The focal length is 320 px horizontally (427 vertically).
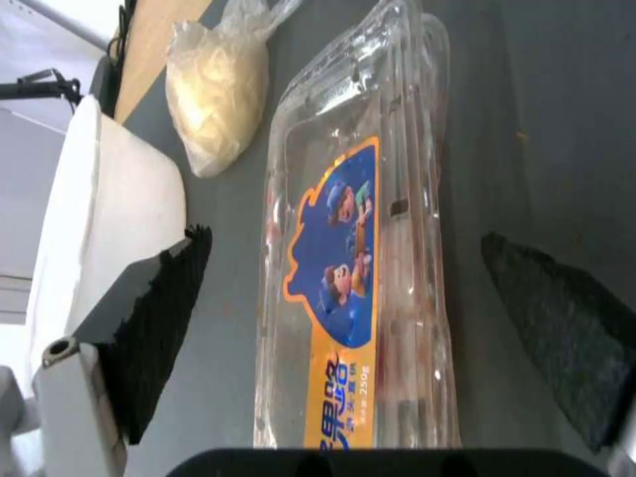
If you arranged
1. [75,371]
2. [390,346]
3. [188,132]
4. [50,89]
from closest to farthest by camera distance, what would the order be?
[75,371] < [390,346] < [188,132] < [50,89]

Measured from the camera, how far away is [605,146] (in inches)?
4.47

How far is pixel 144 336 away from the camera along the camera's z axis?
80mm

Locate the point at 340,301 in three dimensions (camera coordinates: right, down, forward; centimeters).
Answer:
(0.8, 1.9, 13.3)

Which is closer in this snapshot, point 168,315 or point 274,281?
point 168,315

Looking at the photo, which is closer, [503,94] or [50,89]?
[503,94]

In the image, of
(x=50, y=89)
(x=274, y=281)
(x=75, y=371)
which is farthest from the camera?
(x=50, y=89)

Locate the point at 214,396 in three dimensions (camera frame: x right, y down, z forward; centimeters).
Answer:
(-7.8, 8.8, 24.1)

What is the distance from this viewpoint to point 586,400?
0.077m

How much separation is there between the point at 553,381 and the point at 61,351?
120 millimetres

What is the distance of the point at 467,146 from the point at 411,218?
49mm

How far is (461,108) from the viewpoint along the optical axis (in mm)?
150

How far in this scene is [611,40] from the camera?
117 millimetres

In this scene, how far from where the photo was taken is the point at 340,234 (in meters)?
0.139

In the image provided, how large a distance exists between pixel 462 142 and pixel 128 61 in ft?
2.266

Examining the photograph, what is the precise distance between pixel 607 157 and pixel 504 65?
0.049 meters

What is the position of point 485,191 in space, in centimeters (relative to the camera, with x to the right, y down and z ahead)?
(7.0, -1.5, 13.8)

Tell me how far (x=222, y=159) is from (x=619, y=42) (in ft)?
0.758

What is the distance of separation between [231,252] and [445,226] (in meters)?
0.165

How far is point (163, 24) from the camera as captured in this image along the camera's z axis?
50.8cm

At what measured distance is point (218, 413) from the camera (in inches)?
9.23

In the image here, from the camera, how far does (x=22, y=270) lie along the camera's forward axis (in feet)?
2.839

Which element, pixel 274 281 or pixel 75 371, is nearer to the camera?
pixel 75 371
